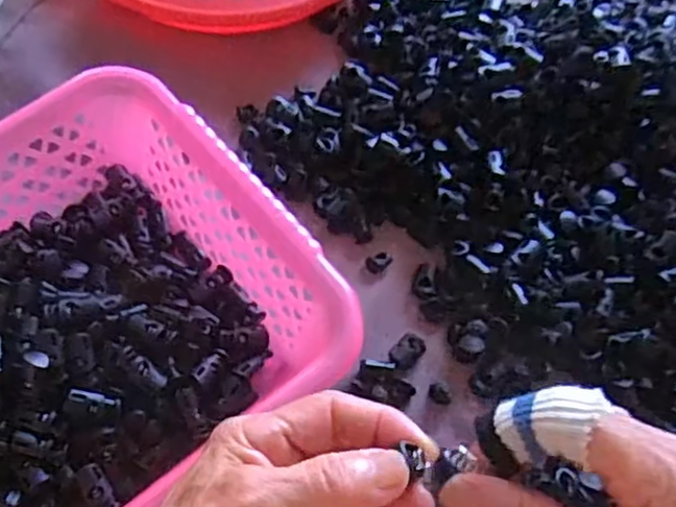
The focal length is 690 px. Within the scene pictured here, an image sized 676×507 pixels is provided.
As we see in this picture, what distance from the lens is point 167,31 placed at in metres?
0.478

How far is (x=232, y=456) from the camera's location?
0.802ft

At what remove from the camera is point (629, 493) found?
0.730ft

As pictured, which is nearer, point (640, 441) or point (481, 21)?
point (640, 441)

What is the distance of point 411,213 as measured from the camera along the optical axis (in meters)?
0.426

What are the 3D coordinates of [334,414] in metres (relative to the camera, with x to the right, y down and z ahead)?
(-0.003, 0.061, 0.260)

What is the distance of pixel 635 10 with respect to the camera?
1.730 ft

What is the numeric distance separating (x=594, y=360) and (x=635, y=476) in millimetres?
175

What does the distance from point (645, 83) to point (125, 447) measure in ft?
1.208

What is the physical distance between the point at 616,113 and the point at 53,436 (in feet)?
1.230

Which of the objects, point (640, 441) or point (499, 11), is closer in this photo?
point (640, 441)

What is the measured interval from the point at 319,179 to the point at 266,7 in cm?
14.6

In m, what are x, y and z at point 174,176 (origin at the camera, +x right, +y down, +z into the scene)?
(-0.095, -0.044, 0.388)

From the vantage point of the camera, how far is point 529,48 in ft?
1.498

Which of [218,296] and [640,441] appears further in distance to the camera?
[218,296]

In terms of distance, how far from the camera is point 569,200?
439mm

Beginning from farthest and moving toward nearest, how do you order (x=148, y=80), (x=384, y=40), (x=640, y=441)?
(x=384, y=40)
(x=148, y=80)
(x=640, y=441)

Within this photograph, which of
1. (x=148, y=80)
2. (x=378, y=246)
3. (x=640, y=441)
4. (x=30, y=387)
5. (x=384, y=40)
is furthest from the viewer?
(x=384, y=40)

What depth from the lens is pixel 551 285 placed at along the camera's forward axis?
1.348 feet

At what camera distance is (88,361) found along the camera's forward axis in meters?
0.327

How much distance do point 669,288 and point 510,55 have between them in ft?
0.542

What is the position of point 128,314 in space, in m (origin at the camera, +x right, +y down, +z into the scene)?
(-0.111, 0.032, 0.349)

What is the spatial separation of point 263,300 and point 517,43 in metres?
0.233
